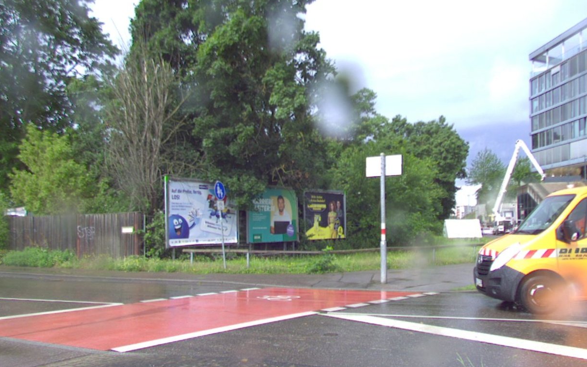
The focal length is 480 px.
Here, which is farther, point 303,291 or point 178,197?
point 178,197

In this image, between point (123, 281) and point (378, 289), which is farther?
point (123, 281)

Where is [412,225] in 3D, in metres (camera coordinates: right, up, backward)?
(6.50, -2.21, -26.00)

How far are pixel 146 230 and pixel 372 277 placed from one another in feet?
28.5

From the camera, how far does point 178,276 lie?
1500 cm

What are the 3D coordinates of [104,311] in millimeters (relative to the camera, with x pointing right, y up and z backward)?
(-7286, -4811, -18368)

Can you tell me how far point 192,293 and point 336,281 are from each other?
5.35m

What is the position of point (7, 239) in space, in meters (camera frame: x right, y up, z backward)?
(-12.31, -2.35, -20.81)

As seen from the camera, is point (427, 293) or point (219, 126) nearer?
point (427, 293)

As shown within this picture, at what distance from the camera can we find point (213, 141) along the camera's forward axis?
1926cm

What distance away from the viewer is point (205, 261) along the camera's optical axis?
19027mm

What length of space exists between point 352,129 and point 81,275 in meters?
28.3

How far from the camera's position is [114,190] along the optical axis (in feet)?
77.5

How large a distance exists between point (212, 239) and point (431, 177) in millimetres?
15612

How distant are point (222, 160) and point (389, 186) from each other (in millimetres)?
10263

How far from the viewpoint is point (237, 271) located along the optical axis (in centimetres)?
1534

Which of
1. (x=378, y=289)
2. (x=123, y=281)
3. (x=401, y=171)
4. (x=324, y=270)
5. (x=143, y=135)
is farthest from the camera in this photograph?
(x=143, y=135)

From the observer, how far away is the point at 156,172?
18.8 m

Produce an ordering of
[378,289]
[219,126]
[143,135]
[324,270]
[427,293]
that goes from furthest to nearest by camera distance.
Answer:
[219,126] > [143,135] > [324,270] > [378,289] > [427,293]

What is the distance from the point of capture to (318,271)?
1550 cm

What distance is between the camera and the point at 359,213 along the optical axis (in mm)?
28040

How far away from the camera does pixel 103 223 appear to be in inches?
735

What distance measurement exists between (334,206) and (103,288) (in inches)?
529
